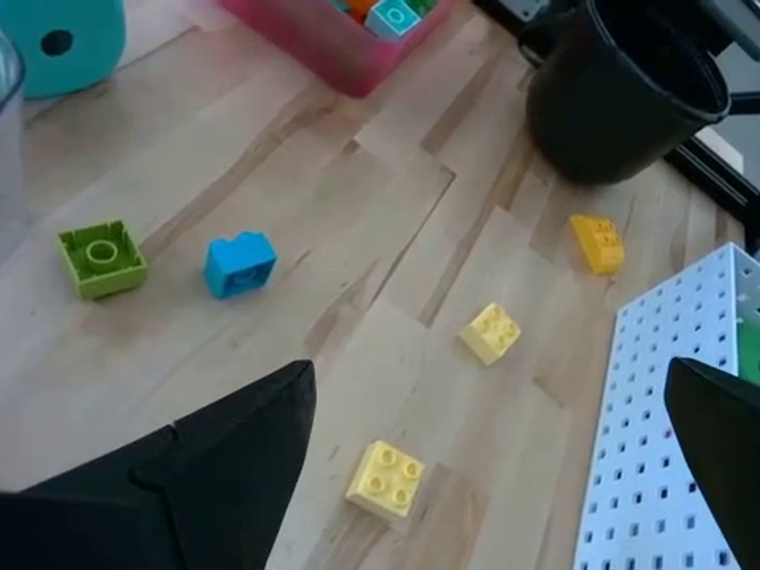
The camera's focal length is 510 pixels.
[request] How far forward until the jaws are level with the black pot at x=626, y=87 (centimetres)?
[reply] It's 36.6 cm.
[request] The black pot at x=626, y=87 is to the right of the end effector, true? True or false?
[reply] True.
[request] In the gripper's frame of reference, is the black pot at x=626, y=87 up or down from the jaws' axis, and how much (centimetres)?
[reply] Go 6.9 cm up.
